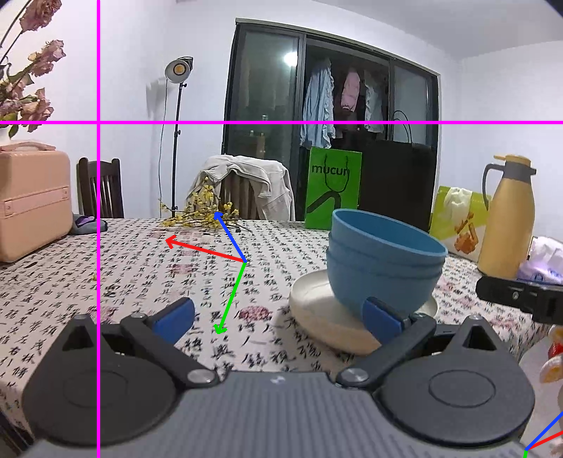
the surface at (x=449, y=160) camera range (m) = 2.58
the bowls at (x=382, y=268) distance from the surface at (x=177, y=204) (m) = 1.96
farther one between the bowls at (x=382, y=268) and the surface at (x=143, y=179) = surface at (x=143, y=179)
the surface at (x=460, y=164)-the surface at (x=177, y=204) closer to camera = surface at (x=177, y=204)
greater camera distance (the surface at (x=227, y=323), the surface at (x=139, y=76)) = surface at (x=139, y=76)
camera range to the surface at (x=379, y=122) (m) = 3.04
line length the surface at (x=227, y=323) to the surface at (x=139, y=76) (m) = 1.80
